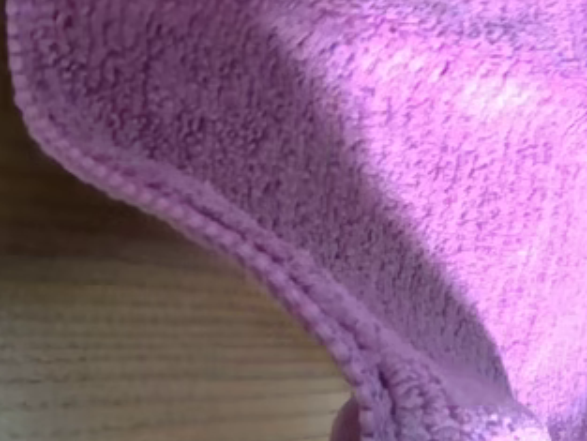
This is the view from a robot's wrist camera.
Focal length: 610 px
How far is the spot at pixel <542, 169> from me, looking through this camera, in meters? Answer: 0.190 meters
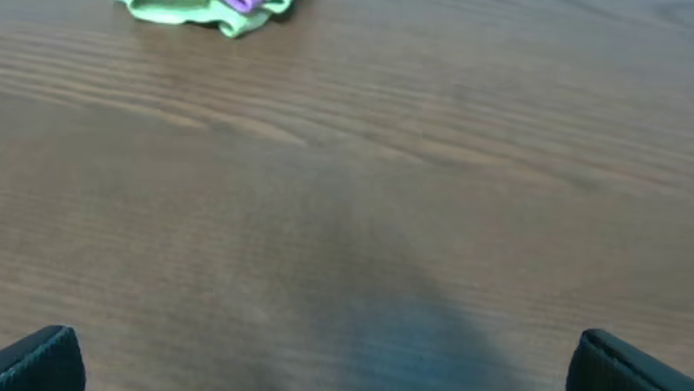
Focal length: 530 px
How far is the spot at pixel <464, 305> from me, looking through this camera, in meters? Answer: 0.262 meters
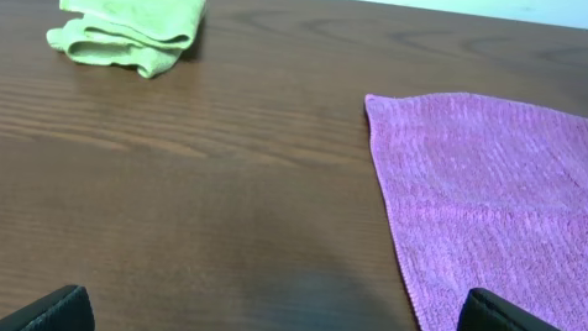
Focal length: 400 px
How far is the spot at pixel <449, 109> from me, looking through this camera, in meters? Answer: 0.400 meters
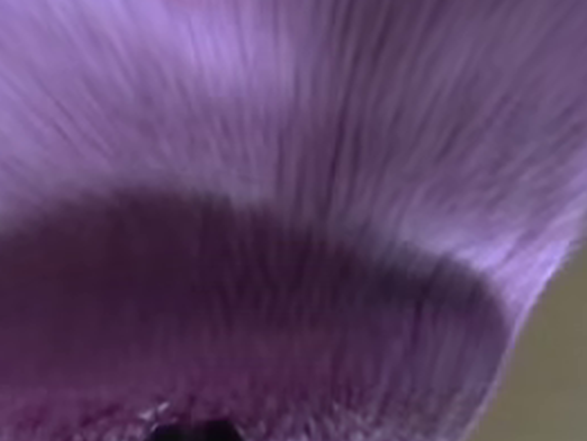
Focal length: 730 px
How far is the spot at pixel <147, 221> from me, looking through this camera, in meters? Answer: 0.124 meters
